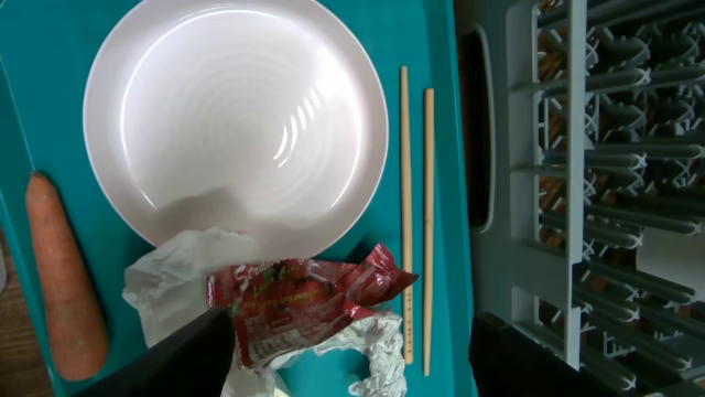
### If a text caption were centered exactly between the white tissue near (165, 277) and the shiny red snack wrapper, on which side of the caption would the white tissue be: left or right?
left

### Suppose the planner mirrors the frame horizontally. Which side, left or right, holds the carrot?
right

### Looking through the camera, which side of the shiny red snack wrapper does the carrot not sit on, right or left?
right

### Would someone who claims the white tissue lies left of the image centre be mistaken?
no

